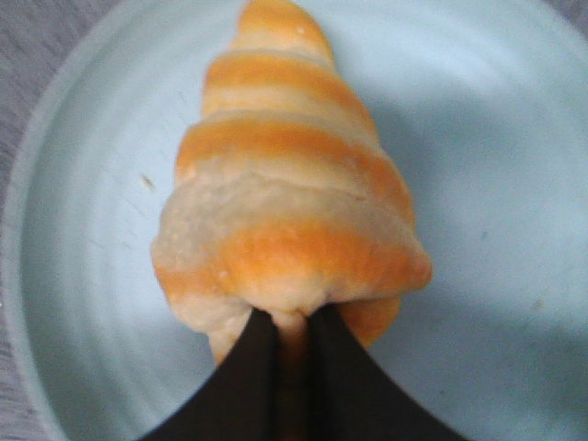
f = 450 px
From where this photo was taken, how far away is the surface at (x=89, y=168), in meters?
0.152 meters
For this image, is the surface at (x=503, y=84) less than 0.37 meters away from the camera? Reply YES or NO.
YES
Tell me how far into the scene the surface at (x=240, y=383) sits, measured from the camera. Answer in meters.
0.076 meters
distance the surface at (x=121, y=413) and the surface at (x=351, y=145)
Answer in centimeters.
10.8 centimeters
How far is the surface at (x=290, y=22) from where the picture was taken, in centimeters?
15.6 centimeters
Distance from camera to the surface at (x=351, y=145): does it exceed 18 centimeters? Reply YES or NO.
NO
